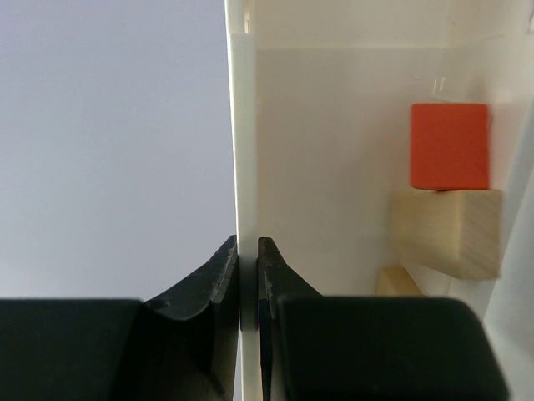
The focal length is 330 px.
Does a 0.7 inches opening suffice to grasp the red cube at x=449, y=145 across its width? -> No
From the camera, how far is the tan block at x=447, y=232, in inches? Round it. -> 6
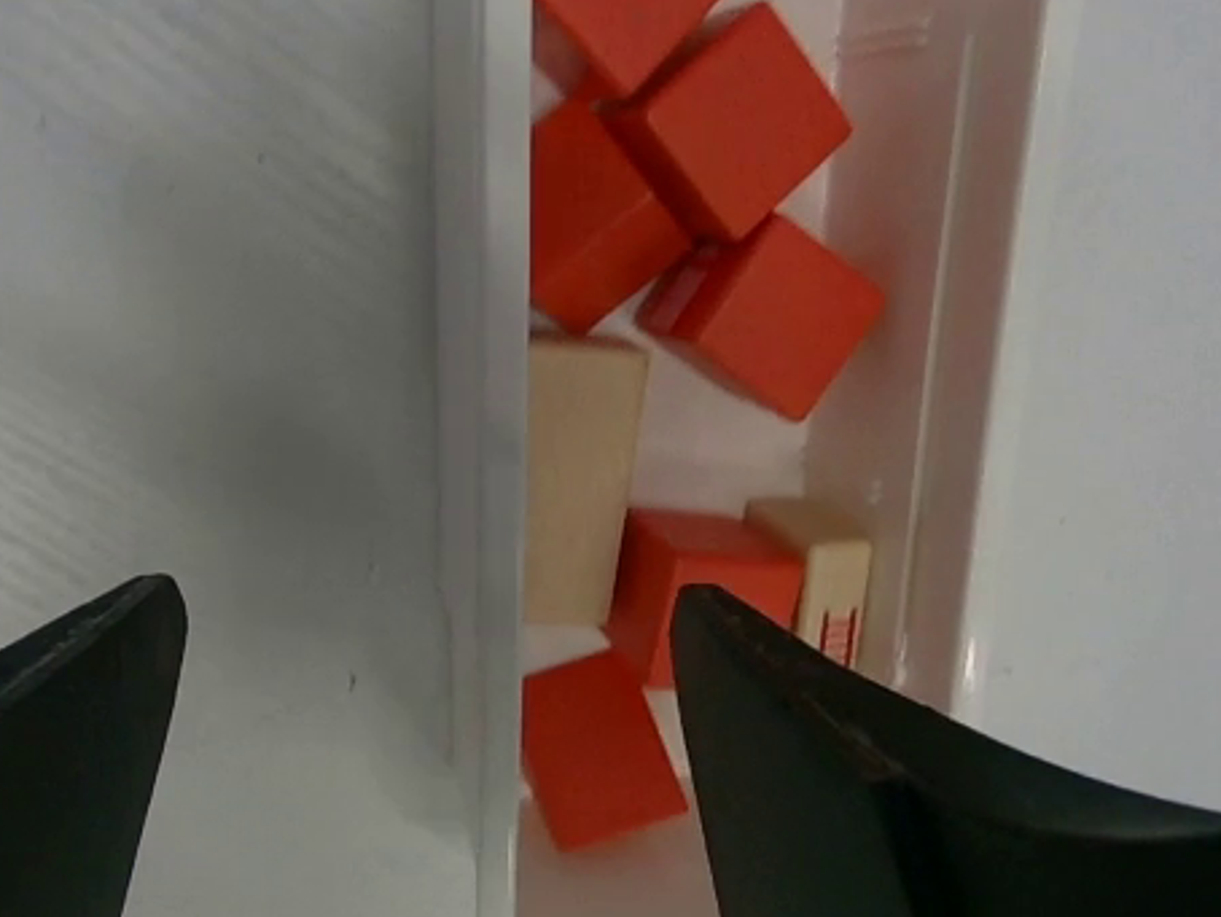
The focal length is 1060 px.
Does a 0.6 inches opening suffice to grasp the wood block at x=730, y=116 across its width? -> No
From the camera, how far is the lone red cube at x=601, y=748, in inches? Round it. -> 9
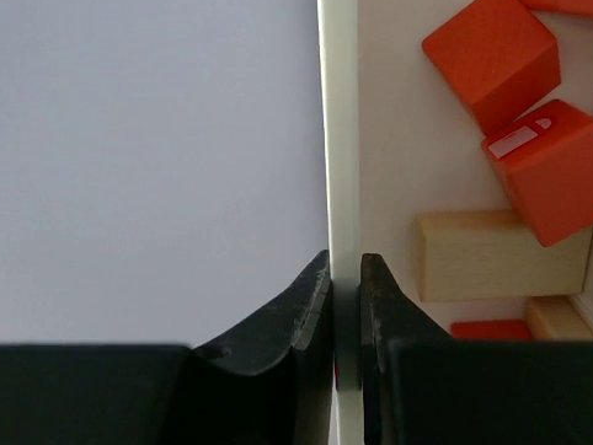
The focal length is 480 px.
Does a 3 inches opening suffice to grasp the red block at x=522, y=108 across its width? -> Yes
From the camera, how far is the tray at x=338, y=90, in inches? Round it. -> 4
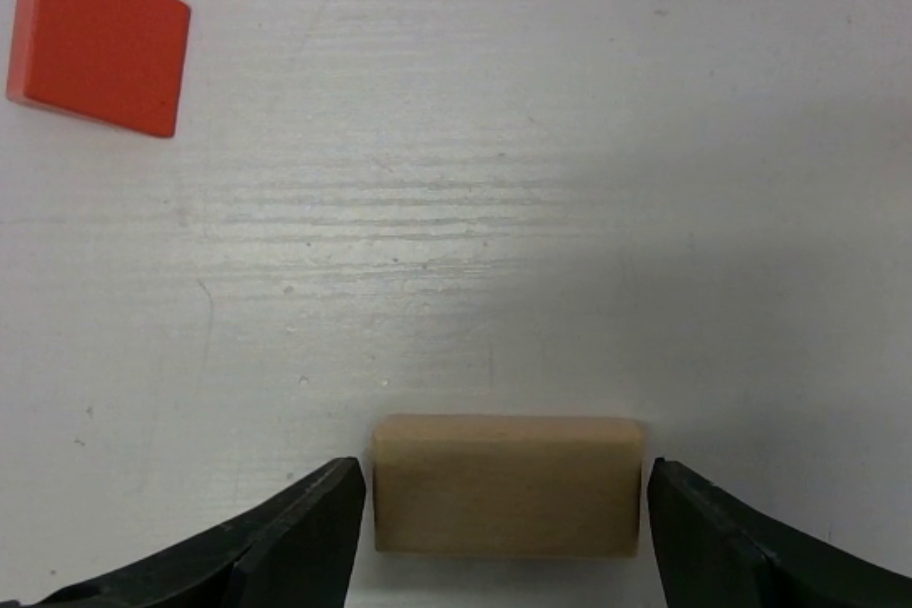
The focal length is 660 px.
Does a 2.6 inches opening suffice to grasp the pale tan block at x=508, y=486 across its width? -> Yes
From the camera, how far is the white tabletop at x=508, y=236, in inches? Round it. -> 6
